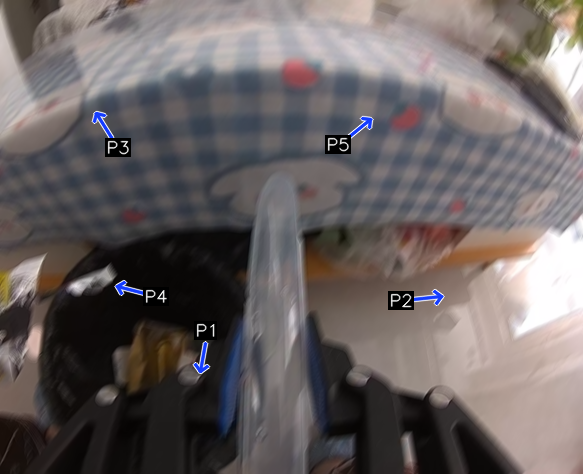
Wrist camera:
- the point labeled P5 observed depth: 17 centimetres
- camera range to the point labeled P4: 31 centimetres
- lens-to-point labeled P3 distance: 13 centimetres
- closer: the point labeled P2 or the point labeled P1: the point labeled P1
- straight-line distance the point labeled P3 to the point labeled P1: 17 centimetres
